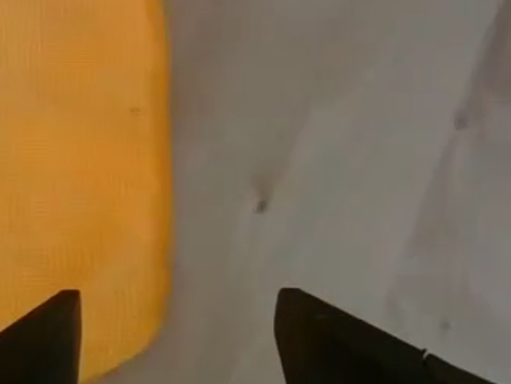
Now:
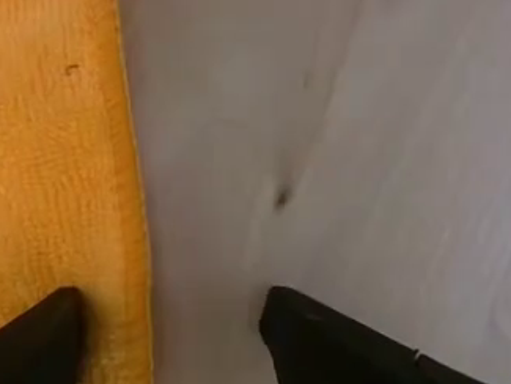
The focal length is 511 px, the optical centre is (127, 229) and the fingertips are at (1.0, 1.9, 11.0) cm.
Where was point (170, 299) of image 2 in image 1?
[180, 267]
